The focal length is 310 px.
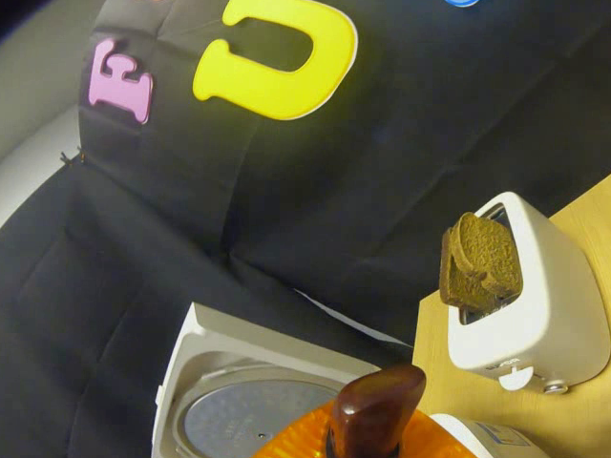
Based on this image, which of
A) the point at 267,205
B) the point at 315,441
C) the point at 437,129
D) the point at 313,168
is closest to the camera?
the point at 315,441

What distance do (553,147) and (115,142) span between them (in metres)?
0.895

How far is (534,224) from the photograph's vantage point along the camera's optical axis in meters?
0.260

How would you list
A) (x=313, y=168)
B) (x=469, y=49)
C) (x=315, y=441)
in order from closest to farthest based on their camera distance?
(x=315, y=441) → (x=469, y=49) → (x=313, y=168)

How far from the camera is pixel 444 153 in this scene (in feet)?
1.528

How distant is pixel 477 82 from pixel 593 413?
1.813ft

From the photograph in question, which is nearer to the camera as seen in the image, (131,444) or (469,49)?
(469,49)

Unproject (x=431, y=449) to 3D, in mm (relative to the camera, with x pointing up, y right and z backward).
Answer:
(-86, 40, -72)

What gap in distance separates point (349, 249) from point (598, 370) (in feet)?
1.738

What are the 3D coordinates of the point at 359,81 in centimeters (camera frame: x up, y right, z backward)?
(28.0, 7.6, -44.7)

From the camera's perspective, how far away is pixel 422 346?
586 mm

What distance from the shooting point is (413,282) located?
64.4cm

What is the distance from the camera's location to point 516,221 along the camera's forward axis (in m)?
0.271

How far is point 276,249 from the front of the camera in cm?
71.8

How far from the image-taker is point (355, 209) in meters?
0.592

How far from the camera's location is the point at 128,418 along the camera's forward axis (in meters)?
0.631

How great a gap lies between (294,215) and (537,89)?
1.759 ft

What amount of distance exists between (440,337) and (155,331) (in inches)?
28.75

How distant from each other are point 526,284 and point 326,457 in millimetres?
242

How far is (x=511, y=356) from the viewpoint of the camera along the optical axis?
0.654 ft

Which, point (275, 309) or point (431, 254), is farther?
point (275, 309)

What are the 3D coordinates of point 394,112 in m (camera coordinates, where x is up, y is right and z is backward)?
(0.224, 0.137, -0.457)

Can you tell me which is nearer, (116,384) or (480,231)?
(480,231)
